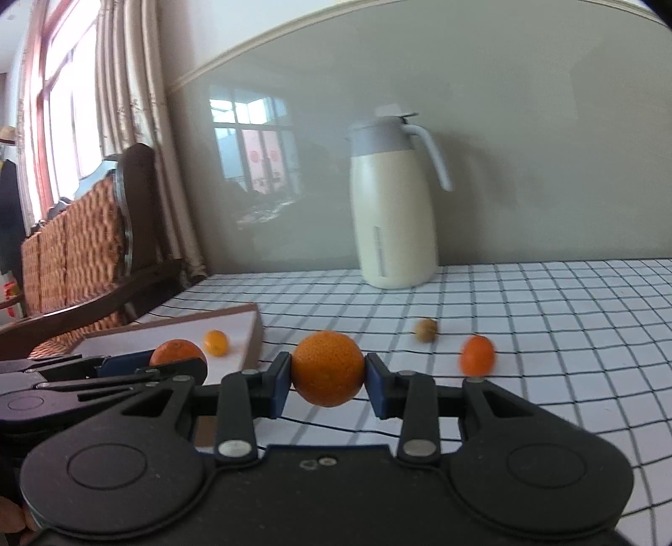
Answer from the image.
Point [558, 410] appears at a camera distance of 7.6 inches.
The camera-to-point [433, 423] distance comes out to 2.6 inches.
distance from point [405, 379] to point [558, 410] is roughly 7.9 inches
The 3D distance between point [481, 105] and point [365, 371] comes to 21.2 inches.
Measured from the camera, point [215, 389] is 3.5 inches away.
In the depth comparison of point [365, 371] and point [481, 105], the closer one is point [365, 371].
